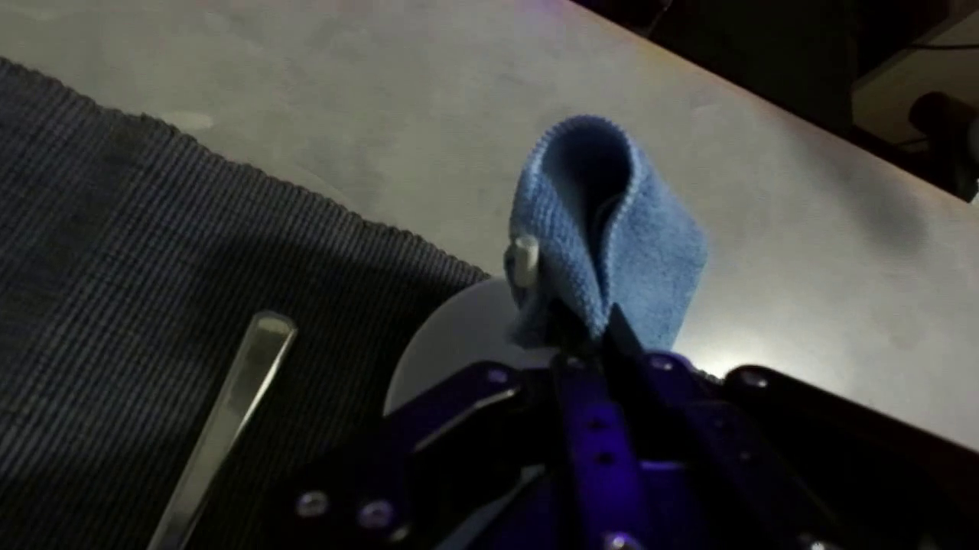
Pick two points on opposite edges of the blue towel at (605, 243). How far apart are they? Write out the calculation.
True size ≈ 5.4 cm
Opposite edges: (604, 330), (608, 121)
Size in pixels = √((608 − 604)² + (330 − 121)²) = 209 px
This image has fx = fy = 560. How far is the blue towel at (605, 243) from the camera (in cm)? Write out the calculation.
Distance from the camera = focal length × true size / size in pixels = 560 × 5.4 / 209 = 14.5 cm
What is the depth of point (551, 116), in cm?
28.9
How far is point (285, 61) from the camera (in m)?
0.25
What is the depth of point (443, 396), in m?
0.11
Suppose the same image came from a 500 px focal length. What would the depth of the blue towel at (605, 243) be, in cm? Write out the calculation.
Distance from the camera = focal length × true size / size in pixels = 500 × 5.4 / 209 = 12.9 cm
